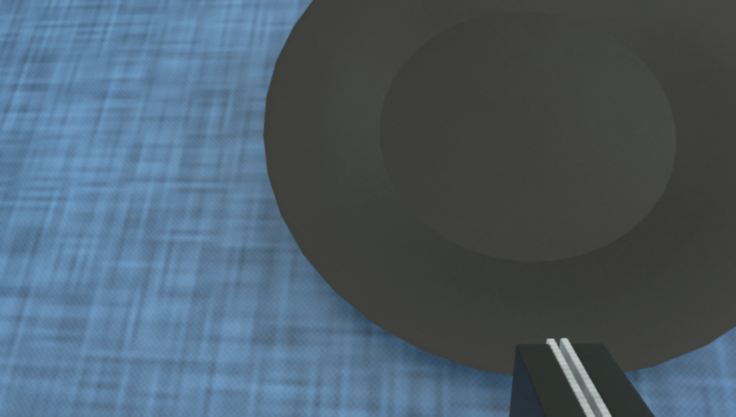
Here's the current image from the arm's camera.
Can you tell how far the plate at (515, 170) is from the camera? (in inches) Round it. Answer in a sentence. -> The camera sees the plate at (515, 170) at a depth of 9 inches.
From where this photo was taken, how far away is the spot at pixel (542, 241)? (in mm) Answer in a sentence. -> The distance between the lens and the spot at pixel (542, 241) is 214 millimetres.
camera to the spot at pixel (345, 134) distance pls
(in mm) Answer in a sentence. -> The depth of the spot at pixel (345, 134) is 236 millimetres.
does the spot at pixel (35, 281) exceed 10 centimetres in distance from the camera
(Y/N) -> Y.
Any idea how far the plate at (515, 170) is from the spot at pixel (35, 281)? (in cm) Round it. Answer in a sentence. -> The direct distance between the plate at (515, 170) and the spot at pixel (35, 281) works out to 20 centimetres.
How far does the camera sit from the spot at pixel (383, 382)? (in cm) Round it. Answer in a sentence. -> Looking through the camera, the spot at pixel (383, 382) is about 20 centimetres away.
